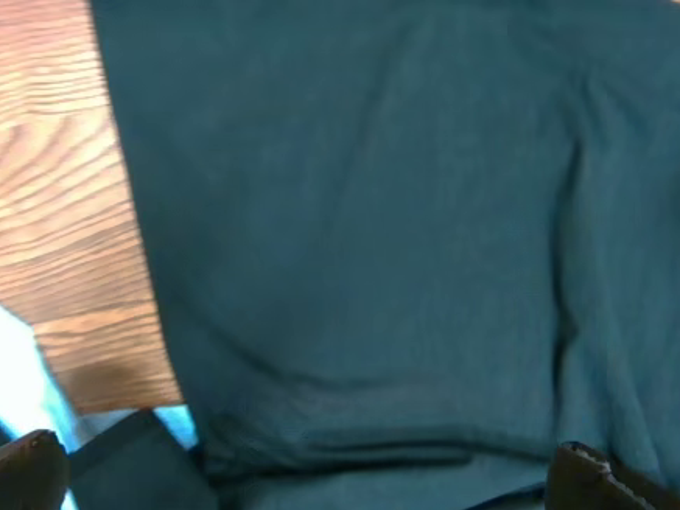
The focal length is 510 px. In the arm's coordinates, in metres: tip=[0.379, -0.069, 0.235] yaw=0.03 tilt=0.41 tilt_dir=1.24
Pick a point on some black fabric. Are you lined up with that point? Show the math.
Black fabric: at (452, 179)
Going straight down, the gripper lands at: (252, 303)
Error right in the picture ≈ 0.138 m
Error up in the picture ≈ 0.086 m
Picture right, in the arm's axes = (cos(yaw), sin(yaw)) = (cos(0.03), sin(0.03)) = (1.000, 0.030)
Picture up, in the arm's axes = (-sin(yaw), cos(yaw)) = (-0.030, 1.000)
Move = error right · picture right + error up · picture up = 0.138 · (1.000, 0.030) + 0.086 · (-0.030, 1.000) = (0.135, 0.090) m
Goal = tip + move = (0.379, -0.069) + (0.135, 0.090) = (0.514, 0.021) m
Length of the move = √(0.135² + 0.090²) = 0.162 m
Lined up (within 0.02 m)? 0.162 ≥ 0.02, so no
